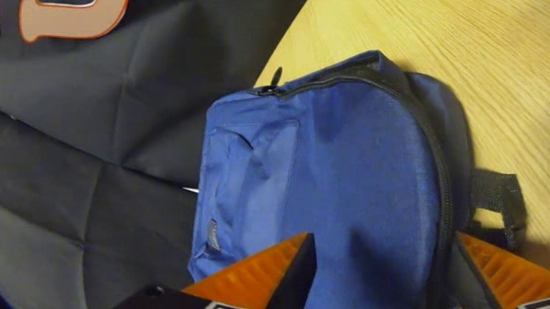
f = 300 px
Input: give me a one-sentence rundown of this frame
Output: A wrist camera looks at a zippered bag lying on a light wood surface next to black fabric, with orange gripper fingers at the bottom edge.
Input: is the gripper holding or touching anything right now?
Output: It doesn't appear to be holding anything; the fingers are apart over the blue bag.
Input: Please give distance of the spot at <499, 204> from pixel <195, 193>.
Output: 777 millimeters
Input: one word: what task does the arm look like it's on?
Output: Unzipping
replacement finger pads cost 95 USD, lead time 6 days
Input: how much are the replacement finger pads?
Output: 95 USD
